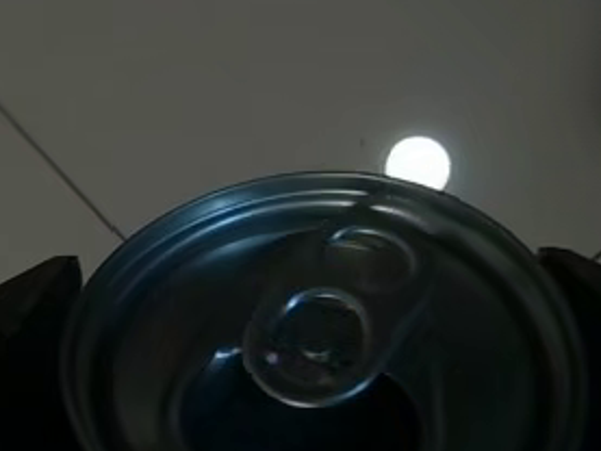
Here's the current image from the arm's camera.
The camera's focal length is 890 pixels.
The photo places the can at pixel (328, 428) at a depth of 3.2in.
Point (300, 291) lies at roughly 3.4in from the camera.
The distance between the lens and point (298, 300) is 3.4in.
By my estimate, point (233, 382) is 3.2in from the camera.
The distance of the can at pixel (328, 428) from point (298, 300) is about 0.5in.
